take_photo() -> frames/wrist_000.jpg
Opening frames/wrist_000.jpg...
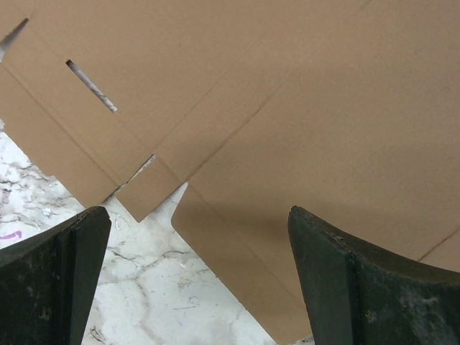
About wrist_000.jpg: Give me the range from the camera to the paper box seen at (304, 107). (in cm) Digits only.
20.0

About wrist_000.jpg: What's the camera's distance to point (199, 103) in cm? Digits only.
20.8

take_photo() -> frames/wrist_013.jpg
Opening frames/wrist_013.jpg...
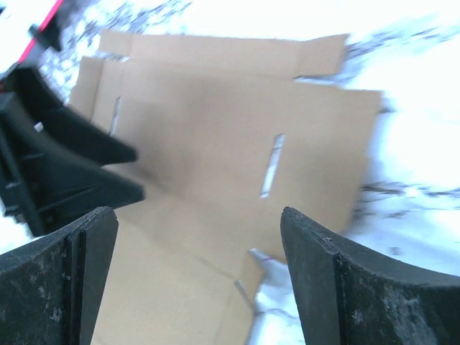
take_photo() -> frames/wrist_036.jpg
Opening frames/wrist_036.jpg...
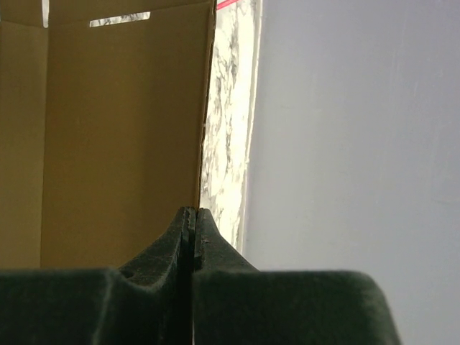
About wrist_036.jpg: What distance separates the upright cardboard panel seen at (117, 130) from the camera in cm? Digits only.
18.7

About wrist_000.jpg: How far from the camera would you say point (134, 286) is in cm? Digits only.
22.5

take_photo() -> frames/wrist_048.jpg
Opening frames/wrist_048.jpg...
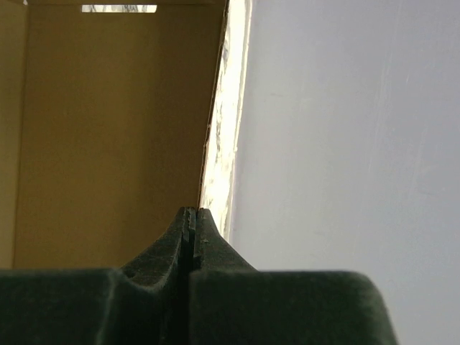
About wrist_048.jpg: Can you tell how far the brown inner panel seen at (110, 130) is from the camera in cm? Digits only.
17.7

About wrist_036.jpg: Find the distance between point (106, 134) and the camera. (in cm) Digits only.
19.2

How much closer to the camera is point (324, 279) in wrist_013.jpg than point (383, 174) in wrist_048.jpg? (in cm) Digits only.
43.9

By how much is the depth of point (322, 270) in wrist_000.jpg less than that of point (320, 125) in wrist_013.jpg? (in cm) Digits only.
11.5

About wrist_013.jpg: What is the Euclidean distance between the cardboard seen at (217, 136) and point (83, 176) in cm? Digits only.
11.2

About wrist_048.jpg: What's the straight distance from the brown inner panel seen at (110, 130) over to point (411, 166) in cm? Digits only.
49.2

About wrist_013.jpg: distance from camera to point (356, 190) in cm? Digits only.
20.7

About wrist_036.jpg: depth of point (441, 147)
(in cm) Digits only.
49.6

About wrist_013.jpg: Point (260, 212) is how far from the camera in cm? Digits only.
24.3

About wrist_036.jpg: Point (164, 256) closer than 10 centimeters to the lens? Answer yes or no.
Yes

